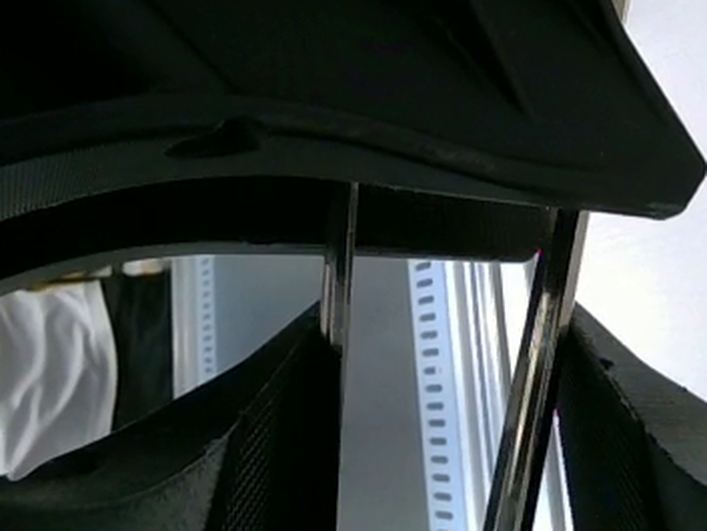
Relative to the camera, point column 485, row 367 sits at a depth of 45.7 cm.
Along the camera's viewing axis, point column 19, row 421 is 99.6 cm out.
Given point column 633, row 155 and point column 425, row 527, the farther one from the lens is point column 425, row 527.
